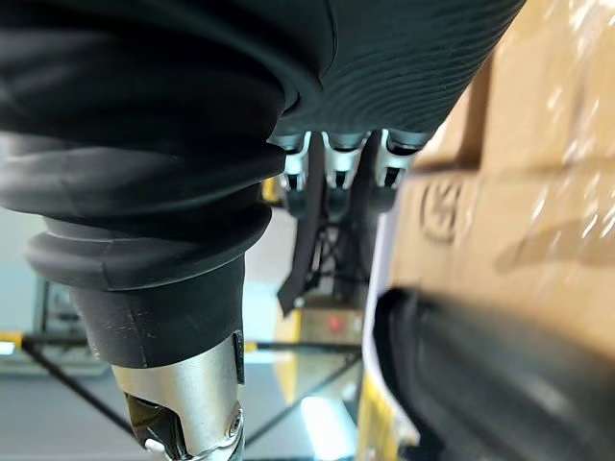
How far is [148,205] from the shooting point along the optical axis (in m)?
0.05

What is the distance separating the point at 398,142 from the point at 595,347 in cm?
13.0

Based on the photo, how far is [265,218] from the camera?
72 mm

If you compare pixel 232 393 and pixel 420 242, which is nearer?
pixel 232 393

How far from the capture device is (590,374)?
129 millimetres

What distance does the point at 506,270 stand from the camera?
17.7 centimetres

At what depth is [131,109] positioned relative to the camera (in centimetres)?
4.4

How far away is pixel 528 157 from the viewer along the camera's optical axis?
6.93 inches

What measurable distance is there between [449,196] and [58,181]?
25.0 cm

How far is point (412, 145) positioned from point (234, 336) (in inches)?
3.75

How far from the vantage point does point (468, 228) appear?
0.21 meters

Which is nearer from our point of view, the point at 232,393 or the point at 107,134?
the point at 107,134

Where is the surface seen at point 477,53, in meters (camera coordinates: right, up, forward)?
(0.037, 0.040, 0.059)

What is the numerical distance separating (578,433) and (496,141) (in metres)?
0.17

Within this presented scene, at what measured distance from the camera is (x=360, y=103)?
0.07 m

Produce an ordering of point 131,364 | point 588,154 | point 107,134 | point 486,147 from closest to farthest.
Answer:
point 107,134, point 131,364, point 588,154, point 486,147

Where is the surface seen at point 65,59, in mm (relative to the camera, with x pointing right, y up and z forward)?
(-31, 24, 37)
